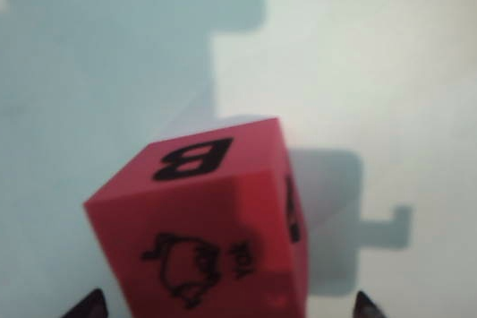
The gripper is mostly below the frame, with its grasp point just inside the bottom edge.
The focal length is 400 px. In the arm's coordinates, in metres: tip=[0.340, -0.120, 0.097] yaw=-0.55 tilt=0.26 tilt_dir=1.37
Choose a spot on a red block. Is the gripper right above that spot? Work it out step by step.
Red block: at (198, 223)
Where the gripper would land: (236, 278)
Gap right in the image ≈ -0.009 m
Gap up in the image ≈ 0.015 m
Image right, in the arm's axes = (cos(yaw), sin(yaw)) = (cos(-0.55), sin(-0.55)) = (0.853, -0.523)
Image up, in the arm's axes = (-sin(yaw), cos(yaw)) = (0.523, 0.853)
Move = gap right × image right + gap up × image up = -0.009 × (0.853, -0.523) + 0.015 × (0.523, 0.853) = (0.000, 0.018) m
New position = tip + move = (0.340, -0.120) + (0.000, 0.018) = (0.340, -0.102) m
Distance to move = √(0.000² + 0.018²) = 0.018 m
Lined up (within 0.02 m)? 0.018 < 0.02, so yes
